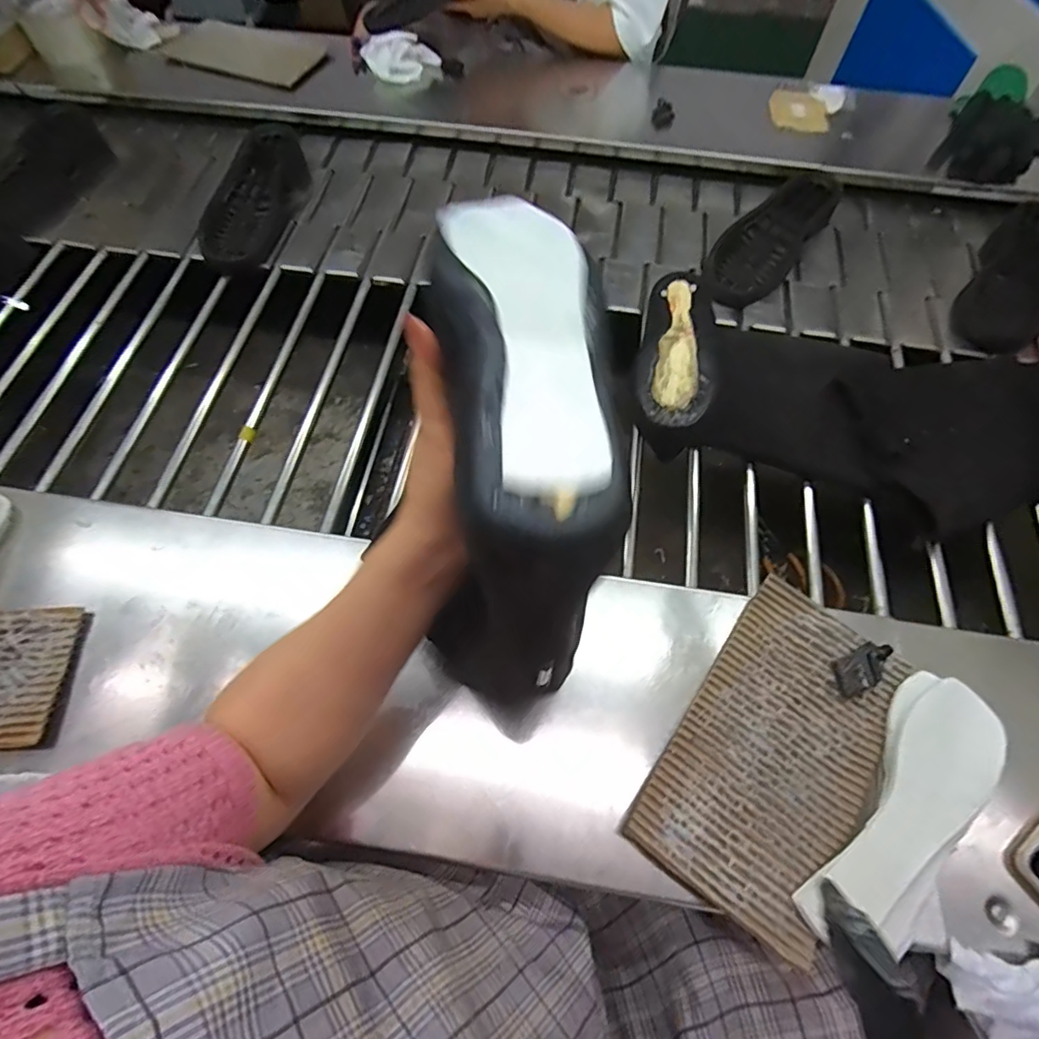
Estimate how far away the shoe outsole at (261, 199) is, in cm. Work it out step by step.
Endpoints: (294, 131), (218, 270)
Physical size ~ 23.5 cm
Size in pixels = sqrt((294 - 218)**2 + (270 - 131)**2) = 158 px
Focal length ~ 550 px
Distance = focal length * physical size / size in pixels = 550 * 23.5 / 158 = 81.8 cm
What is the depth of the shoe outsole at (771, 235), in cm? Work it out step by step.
Endpoints: (833, 179), (712, 301)
Physical size ~ 24.5 cm
Size in pixels = sqrt((833 - 712)**2 + (301 - 179)**2) = 172 px
Distance = focal length * physical size / size in pixels = 550 * 24.5 / 172 = 78.3 cm
